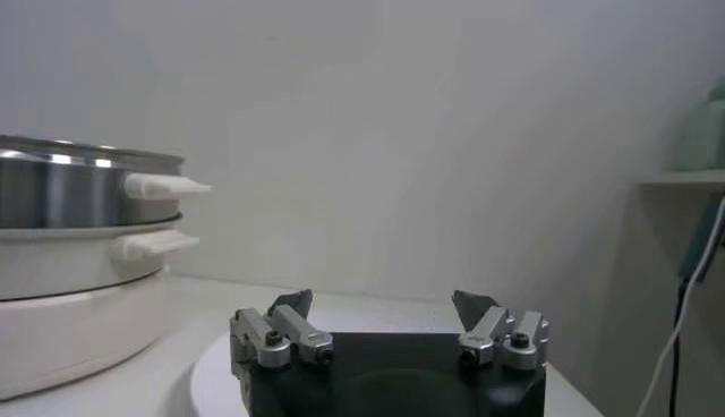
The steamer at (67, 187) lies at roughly 30.7 centimetres from the camera.
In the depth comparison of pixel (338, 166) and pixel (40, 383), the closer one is pixel (40, 383).
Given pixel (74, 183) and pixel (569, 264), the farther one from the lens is pixel (569, 264).
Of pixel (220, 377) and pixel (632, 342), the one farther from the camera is pixel (632, 342).
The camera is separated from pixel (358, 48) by 68.2 centimetres.
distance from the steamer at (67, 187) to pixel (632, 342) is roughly 93.2 centimetres
